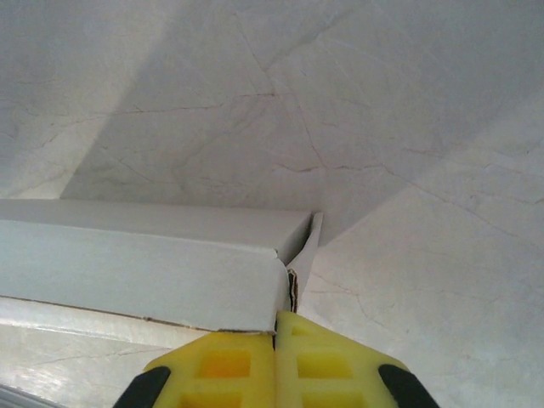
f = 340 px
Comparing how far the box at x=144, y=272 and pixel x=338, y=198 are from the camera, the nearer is the box at x=144, y=272.
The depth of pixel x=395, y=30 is twenty centimetres.
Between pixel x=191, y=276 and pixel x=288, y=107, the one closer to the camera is pixel x=191, y=276.
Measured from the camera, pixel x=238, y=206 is twenty-three centimetres away.
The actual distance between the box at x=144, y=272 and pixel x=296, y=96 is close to sixteen centimetres.
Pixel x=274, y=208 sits twenty-three centimetres from the camera.
